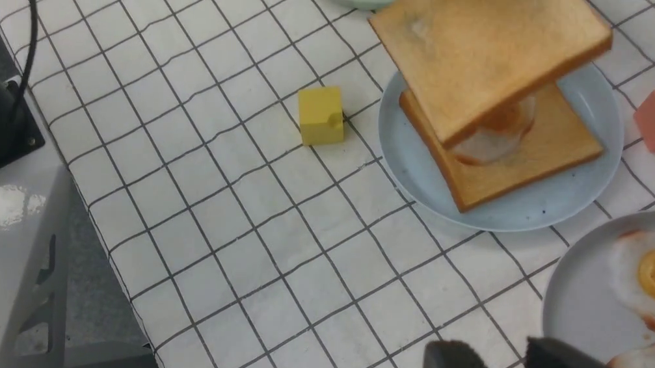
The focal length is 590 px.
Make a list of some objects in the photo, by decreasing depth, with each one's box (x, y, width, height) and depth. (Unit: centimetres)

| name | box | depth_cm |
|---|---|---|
| yellow cube | [299, 86, 44, 60] | 48.4 |
| light blue plate | [379, 64, 245, 167] | 46.4 |
| fried egg | [452, 96, 83, 69] | 46.3 |
| bread slice | [399, 83, 205, 129] | 46.3 |

